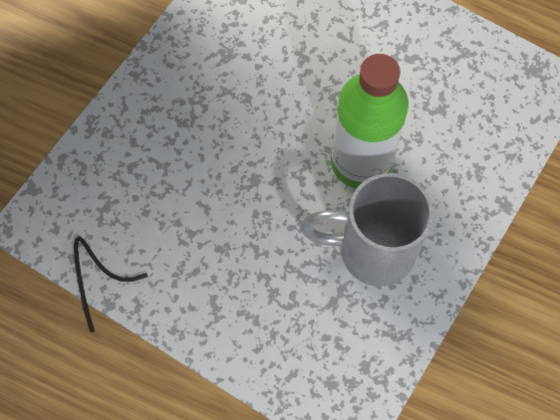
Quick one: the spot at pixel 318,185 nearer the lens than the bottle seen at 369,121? No.
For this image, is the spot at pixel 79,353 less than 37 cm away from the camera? No.
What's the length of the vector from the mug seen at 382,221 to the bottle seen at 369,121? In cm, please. 12.2 cm.
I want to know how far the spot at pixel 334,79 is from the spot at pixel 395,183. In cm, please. 16.8 cm.
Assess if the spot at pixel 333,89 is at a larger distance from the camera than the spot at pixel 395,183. Yes.
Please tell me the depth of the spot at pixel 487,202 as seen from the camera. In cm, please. 80.9 cm.
